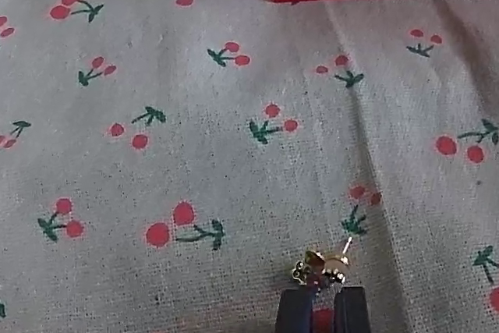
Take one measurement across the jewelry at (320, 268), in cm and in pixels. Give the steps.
Real span ≈ 1.3 cm
Edges: (292, 279), (347, 259)
Apparent span = √((347 - 292)² + (279 - 259)²) = 59 px
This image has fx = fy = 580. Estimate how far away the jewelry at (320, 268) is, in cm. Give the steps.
Distance from the camera = focal length × real span / apparent span = 580 × 1.3 / 59 = 12.8 cm
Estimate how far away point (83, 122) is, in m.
0.147
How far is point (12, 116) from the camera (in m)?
0.149
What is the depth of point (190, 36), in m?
0.164
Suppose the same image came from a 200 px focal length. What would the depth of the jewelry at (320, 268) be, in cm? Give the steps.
Distance from the camera = focal length × real span / apparent span = 200 × 1.3 / 59 = 4.4 cm
